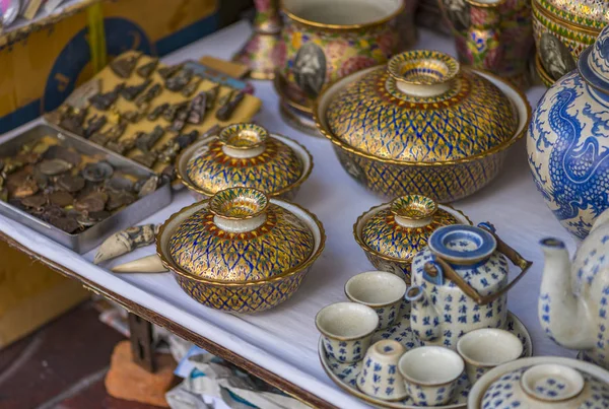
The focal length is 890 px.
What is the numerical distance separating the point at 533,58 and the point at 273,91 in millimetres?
541

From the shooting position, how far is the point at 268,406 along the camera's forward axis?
1526 millimetres

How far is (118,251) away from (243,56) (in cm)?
72

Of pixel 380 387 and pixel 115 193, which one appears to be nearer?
pixel 380 387

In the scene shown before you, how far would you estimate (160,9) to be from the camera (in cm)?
202

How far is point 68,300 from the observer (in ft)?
6.75

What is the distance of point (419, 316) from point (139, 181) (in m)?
0.68

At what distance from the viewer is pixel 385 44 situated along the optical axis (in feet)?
5.47

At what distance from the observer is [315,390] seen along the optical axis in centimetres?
115

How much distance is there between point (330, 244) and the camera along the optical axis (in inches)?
56.6

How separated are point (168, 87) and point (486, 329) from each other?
3.07 feet

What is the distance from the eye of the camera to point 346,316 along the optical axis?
45.9 inches

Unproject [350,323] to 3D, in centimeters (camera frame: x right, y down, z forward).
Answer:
(6, 16, 116)

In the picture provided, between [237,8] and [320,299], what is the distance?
1.14m

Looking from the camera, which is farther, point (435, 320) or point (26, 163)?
point (26, 163)

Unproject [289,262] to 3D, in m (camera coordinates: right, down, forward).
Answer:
(-0.02, 0.08, 1.23)

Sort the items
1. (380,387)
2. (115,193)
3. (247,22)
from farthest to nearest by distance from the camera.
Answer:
(247,22) → (115,193) → (380,387)

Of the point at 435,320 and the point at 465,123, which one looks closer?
the point at 435,320

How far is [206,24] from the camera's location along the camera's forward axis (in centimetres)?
217

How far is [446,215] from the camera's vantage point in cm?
130

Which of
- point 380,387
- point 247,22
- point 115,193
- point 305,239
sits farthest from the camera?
point 247,22

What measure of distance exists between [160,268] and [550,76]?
0.72 m

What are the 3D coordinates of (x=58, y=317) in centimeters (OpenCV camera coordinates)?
(-57, 26, 207)
